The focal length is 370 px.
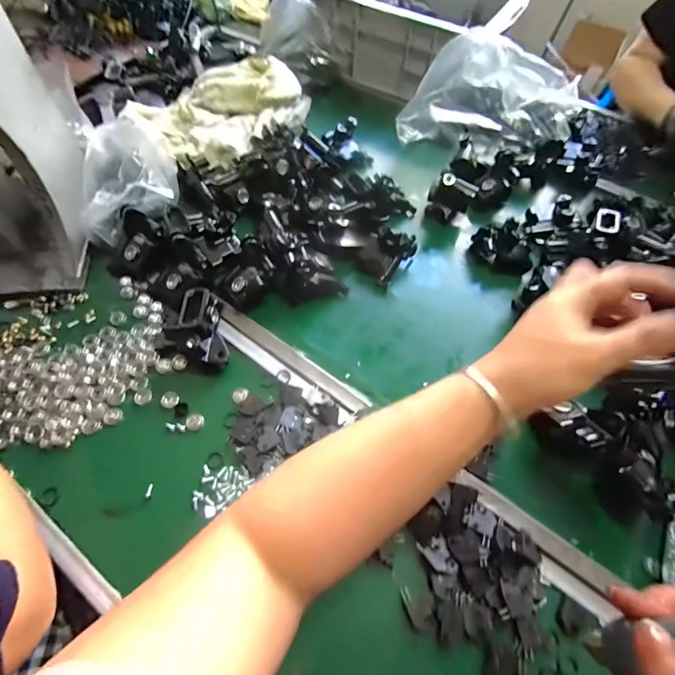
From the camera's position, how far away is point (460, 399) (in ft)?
0.76

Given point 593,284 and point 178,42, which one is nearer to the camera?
point 593,284

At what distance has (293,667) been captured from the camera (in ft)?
1.10

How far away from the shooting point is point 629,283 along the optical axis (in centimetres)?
23.3

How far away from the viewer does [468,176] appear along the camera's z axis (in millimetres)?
637

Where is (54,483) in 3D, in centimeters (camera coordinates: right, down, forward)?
(-28.9, 14.9, 38.1)

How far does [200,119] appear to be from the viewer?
64.3cm

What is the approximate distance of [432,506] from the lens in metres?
0.38

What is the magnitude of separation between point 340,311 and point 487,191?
0.34 metres

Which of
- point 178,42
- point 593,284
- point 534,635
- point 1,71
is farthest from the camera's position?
point 178,42

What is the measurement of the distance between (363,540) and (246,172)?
523 millimetres

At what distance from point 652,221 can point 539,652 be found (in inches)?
24.53

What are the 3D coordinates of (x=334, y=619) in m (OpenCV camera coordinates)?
(-0.002, 0.264, 0.350)

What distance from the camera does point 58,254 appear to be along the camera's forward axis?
1.616 feet

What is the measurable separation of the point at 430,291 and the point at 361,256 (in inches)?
4.43

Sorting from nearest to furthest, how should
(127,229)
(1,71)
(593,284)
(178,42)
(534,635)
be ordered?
(593,284)
(534,635)
(1,71)
(127,229)
(178,42)

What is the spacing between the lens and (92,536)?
36.0 cm

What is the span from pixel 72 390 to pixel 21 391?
56 millimetres

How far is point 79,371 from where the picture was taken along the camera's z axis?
0.43 metres

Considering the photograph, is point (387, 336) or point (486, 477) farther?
point (387, 336)

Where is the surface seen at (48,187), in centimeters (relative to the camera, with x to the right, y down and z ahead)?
(-34.1, -17.7, 44.0)

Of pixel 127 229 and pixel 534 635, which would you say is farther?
pixel 127 229

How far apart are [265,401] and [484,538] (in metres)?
0.26
